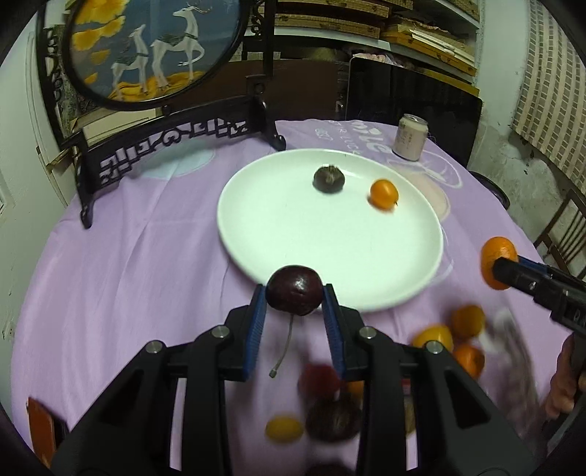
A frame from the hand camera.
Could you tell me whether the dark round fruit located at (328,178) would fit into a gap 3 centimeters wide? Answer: no
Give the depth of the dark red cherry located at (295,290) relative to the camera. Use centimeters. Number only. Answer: 11.0
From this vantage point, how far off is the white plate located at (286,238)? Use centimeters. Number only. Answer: 23.9
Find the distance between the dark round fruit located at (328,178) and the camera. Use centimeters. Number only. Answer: 28.6
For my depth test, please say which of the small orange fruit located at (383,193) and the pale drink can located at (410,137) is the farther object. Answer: pale drink can
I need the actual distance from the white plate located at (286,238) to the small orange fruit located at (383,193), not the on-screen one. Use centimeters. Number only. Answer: 13.5
